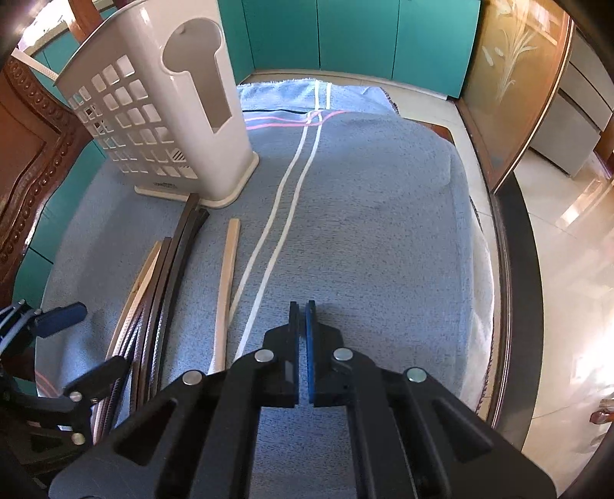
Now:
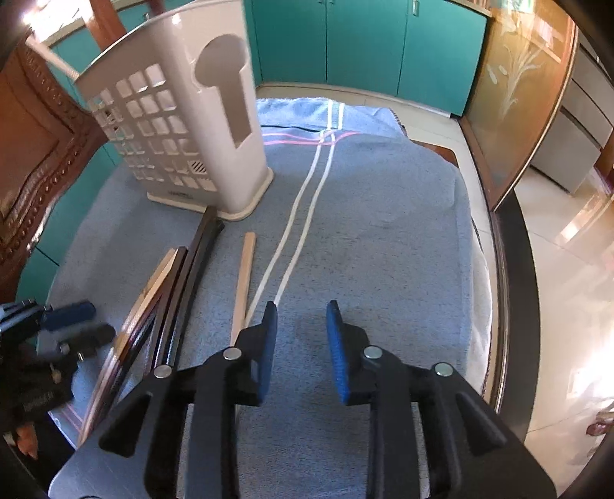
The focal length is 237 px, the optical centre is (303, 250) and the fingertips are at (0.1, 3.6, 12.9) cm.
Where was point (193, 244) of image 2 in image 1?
[176, 234]
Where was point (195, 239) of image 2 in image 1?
[178, 228]
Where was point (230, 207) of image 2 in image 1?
[213, 194]
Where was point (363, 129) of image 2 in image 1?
[352, 108]
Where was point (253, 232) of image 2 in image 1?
[237, 219]
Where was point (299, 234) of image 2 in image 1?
[284, 218]
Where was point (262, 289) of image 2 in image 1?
[246, 277]
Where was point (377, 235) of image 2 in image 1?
[368, 216]
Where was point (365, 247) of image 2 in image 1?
[355, 230]
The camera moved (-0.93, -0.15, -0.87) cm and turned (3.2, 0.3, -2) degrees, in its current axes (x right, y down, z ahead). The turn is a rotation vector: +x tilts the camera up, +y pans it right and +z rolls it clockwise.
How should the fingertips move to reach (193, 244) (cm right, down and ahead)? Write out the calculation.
Match in image 1: (176, 234)
Lens distortion: too large to triangulate
Estimated depth ~ 15.7 cm
Right of the camera ~ -7.9 cm
Down from the camera ~ -0.5 cm
Offset = (right, down, depth) - fingertips = (-7.9, -0.5, 15.7) - (0.1, 3.6, 12.9) = (-8.0, -4.1, 2.8) cm
Between the fingers? no
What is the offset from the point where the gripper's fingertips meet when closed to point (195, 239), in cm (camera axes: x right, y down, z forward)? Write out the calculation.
Match in image 1: (178, 228)
Lens distortion: too large to triangulate
Estimated depth ~ 15.9 cm
Right of the camera ~ -7.8 cm
Down from the camera ~ -0.8 cm
Offset = (right, down, depth) - fingertips = (-7.8, -0.8, 15.9) - (0.1, 3.6, 12.9) = (-7.9, -4.4, 3.0) cm
Between the fingers? no
